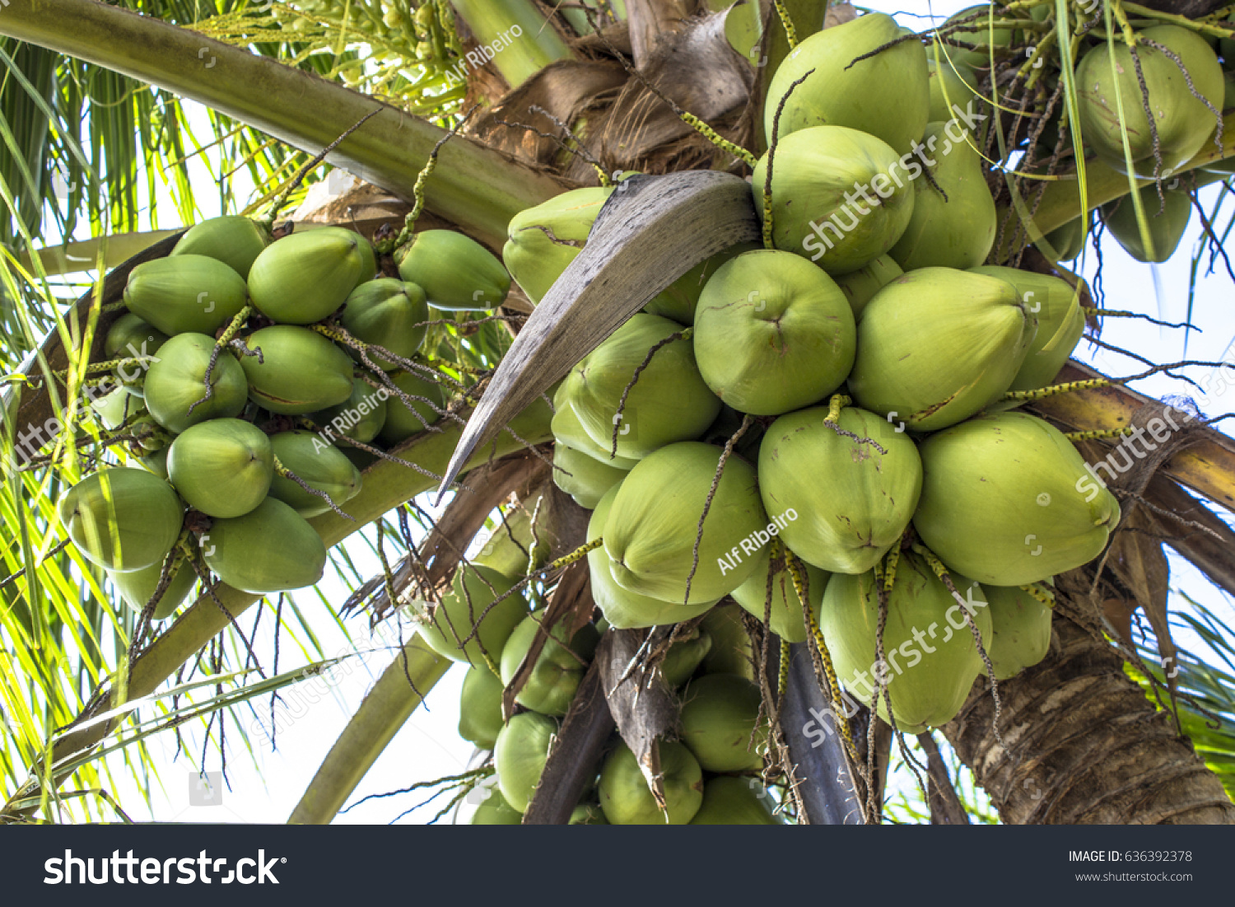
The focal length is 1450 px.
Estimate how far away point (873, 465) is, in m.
1.646
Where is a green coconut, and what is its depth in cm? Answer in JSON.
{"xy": [1010, 501], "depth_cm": 165.1}
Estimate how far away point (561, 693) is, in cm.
249.7
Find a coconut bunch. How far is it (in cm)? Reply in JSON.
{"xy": [839, 393], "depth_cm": 175.3}
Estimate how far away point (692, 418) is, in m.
1.796
